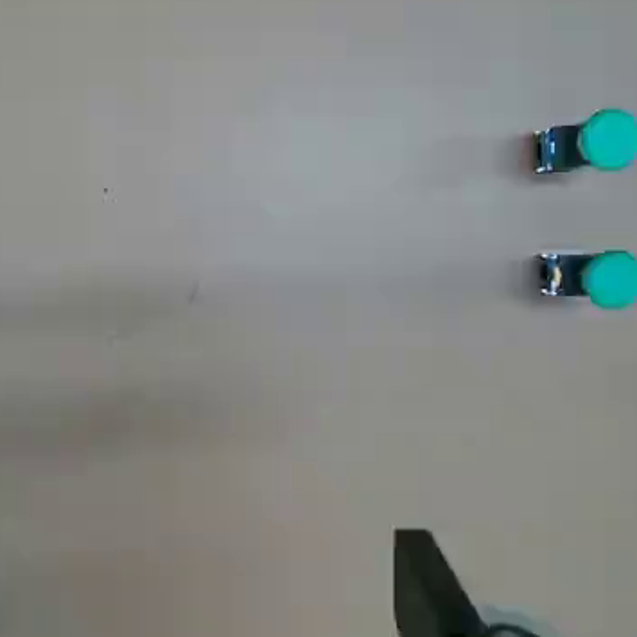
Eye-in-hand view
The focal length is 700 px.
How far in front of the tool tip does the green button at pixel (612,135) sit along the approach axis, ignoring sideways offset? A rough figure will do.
Approximately 11 in.
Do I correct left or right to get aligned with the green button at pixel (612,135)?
The green button at pixel (612,135)? right.
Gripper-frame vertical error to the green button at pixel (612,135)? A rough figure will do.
Move 5 in up.
